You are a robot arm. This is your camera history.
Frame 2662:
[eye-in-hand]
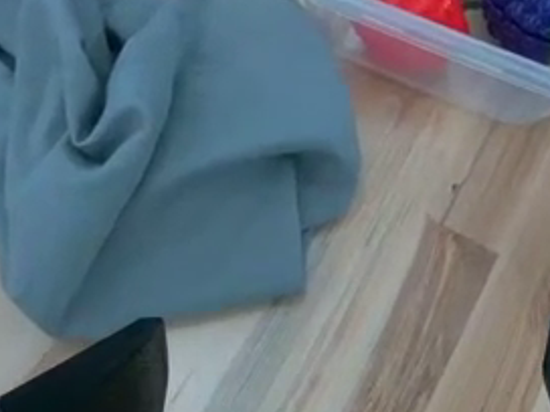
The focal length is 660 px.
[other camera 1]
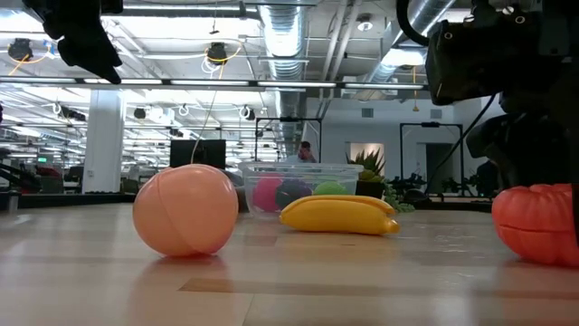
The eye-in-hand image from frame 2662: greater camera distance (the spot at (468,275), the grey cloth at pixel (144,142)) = The spot at (468,275)
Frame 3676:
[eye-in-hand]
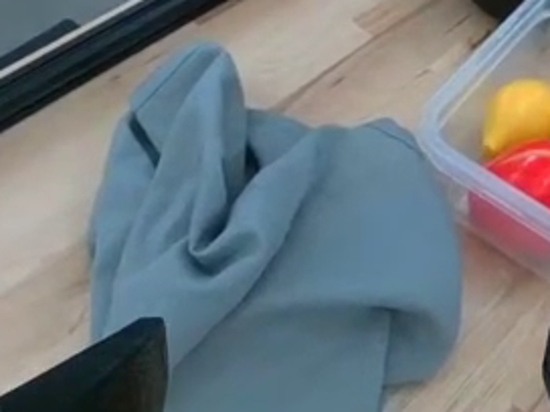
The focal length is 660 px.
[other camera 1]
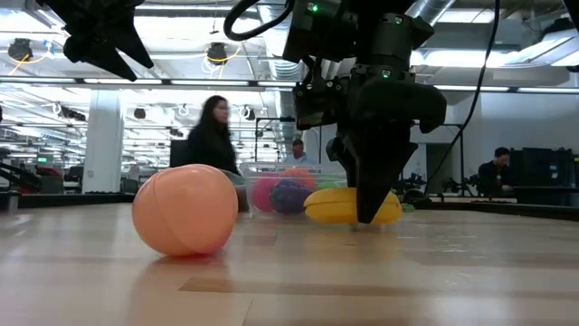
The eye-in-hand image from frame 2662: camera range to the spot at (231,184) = 299 millimeters
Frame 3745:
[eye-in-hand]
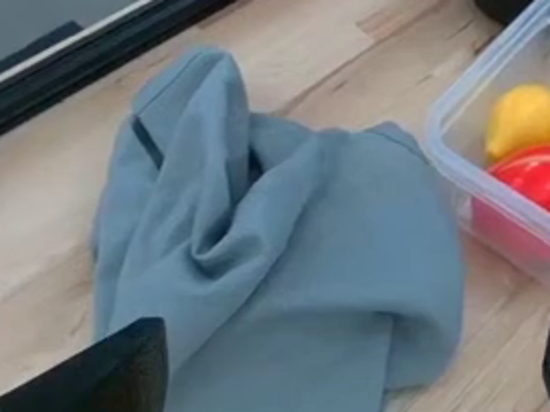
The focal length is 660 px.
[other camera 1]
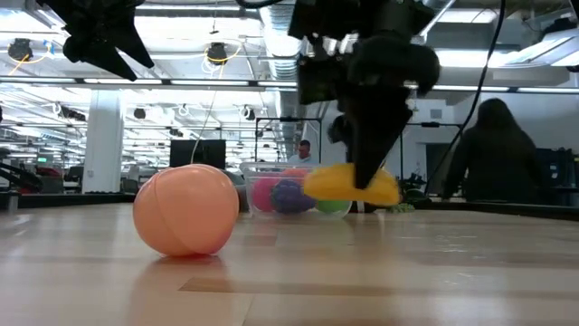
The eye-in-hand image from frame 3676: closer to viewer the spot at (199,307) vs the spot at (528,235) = The spot at (199,307)
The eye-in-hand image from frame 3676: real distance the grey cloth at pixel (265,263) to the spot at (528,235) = 137 millimeters
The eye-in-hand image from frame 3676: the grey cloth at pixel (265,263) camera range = 287 millimeters
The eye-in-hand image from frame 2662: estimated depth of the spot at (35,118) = 299 millimeters
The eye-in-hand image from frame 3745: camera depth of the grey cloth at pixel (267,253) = 283 millimeters
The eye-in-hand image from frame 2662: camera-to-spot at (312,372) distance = 302 millimeters
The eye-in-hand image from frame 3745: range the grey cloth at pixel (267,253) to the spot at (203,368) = 60 millimeters
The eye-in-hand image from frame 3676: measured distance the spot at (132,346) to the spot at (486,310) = 290 millimeters
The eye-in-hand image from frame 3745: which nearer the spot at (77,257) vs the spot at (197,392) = The spot at (197,392)
